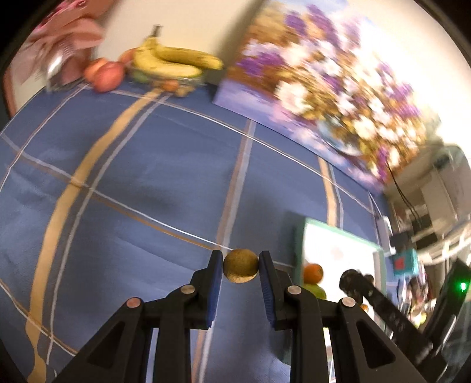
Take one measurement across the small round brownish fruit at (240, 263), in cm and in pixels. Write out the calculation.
Actual size ≈ 2.5 cm
Opposite edges: (240, 248), (240, 283)
Size in pixels = 283 - 248 = 35 px
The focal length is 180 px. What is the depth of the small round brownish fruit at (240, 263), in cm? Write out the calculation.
Distance = focal length · actual size / size in pixels = 180 · 2.5 / 35 = 12.9 cm
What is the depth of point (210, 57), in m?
0.276
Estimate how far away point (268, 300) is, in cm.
7.7
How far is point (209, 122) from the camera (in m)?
0.318
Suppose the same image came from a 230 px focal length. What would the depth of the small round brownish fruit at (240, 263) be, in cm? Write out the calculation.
Distance = focal length · actual size / size in pixels = 230 · 2.5 / 35 = 16.4 cm
